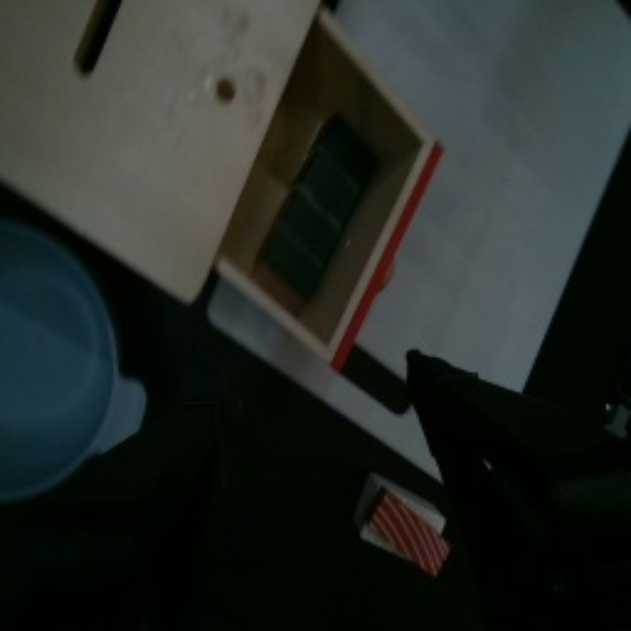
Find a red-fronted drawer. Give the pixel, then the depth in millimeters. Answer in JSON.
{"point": [333, 210], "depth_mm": 223}
